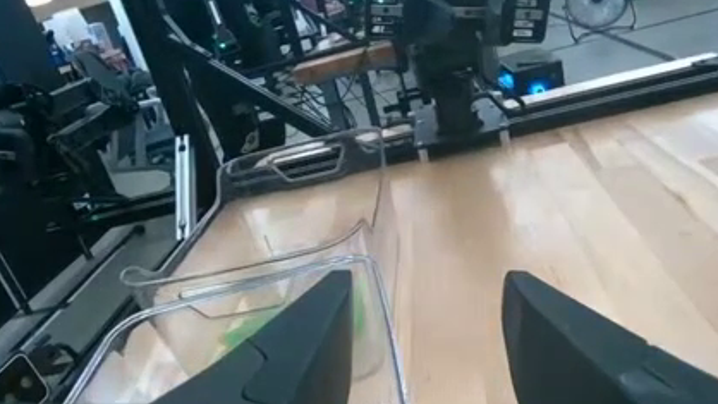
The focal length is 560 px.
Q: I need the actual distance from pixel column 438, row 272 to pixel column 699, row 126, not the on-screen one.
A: 32.9 centimeters
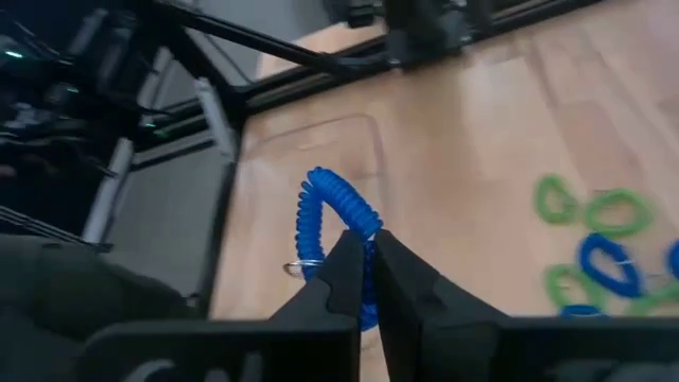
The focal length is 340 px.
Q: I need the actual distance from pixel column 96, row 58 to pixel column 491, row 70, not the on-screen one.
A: 69.8 centimeters
